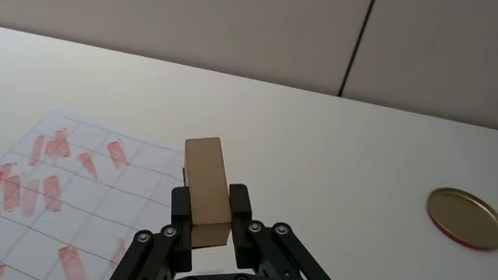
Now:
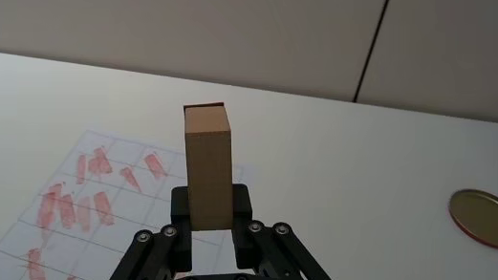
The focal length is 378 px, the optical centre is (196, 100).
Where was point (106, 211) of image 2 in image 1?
[55, 197]
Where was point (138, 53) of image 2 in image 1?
[113, 38]
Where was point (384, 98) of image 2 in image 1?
[370, 98]
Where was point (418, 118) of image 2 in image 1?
[405, 121]
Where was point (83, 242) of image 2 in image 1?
[24, 226]
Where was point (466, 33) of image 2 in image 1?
[458, 28]
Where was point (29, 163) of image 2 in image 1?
out of view
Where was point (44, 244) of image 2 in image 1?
out of view
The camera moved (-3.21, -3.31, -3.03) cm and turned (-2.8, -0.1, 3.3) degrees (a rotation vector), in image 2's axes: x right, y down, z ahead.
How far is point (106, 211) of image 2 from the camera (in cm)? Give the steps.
Same point in image 1: (55, 197)
Lens distortion: small
Corrected for the turn = (55, 197) rotated by (2.8, 0.1, -3.3) degrees = (63, 185)
Parallax in x = 63 - 106 = -43 px
Pixels from centre = 63 - 196 = -133 px
Depth = (focal length * move right - pixels from centre * move ahead) / parallax = (378 * (-3.21) - (-133) * (-3.03)) / (-43) = (-1213.38 - 402.99) / (-43) = -1616.37 / (-43) = 37.6 cm
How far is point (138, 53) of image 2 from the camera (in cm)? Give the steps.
Same point in image 1: (113, 38)
Lens distortion: small
Corrected for the turn = (113, 38) rotated by (2.8, 0.1, -3.3) degrees = (109, 24)
Parallax in x = 109 - 138 = -29 px
Pixels from centre = 109 - 196 = -87 px
Depth = (focal length * move right - pixels from centre * move ahead) / parallax = (378 * (-3.21) - (-87) * (-3.03)) / (-29) = (-1213.38 - 263.61) / (-29) = -1476.99 / (-29) = 50.9 cm
